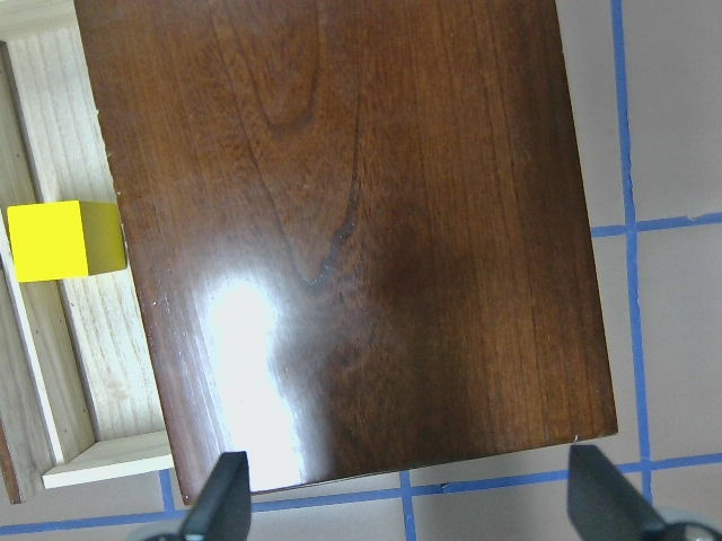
Is the drawer near <81, 416> to your left, gripper-wise? Reply YES or NO.
YES.
Where along the depth axis is the drawer near <81, 416>, counting from the camera? Give it in millimeters. No need to be exact.
About 390 millimetres.
